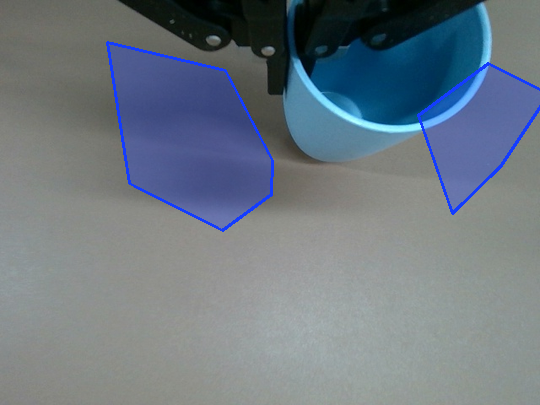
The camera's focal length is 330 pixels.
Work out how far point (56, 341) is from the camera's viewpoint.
201 mm
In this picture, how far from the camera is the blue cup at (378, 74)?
188 mm
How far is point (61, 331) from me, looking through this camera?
202 mm
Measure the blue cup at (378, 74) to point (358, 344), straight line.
163 mm
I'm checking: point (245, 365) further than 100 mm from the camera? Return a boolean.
true
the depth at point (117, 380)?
196 mm
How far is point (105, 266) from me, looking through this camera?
212 mm
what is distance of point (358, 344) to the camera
202 mm
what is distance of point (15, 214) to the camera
220 mm
